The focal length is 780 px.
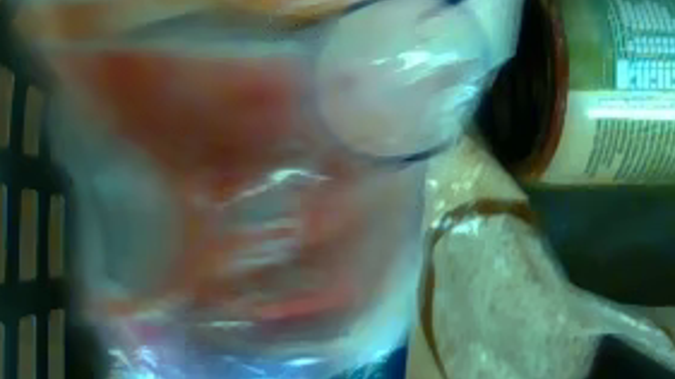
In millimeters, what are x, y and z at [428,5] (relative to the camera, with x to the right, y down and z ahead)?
(12, -25, 107)

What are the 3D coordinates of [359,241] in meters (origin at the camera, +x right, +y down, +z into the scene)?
(0.003, 0.008, 0.126)

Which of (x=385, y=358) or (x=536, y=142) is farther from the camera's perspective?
(x=536, y=142)

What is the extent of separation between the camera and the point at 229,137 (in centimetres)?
11.2

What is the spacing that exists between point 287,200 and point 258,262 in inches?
0.49

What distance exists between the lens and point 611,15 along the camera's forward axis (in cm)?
22.1

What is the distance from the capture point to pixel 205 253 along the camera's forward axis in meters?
0.12

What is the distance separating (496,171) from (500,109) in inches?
0.83

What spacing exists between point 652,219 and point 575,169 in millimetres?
56

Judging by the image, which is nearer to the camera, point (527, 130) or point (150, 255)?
point (150, 255)

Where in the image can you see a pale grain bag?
(515, 346)

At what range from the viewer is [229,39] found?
0.10m

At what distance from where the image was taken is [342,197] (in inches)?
4.75

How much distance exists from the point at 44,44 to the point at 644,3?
176mm

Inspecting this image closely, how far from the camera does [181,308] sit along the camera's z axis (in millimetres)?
129

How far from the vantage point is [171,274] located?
12.6cm

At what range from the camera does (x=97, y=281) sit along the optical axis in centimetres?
13.1

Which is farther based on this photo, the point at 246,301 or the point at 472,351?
the point at 472,351
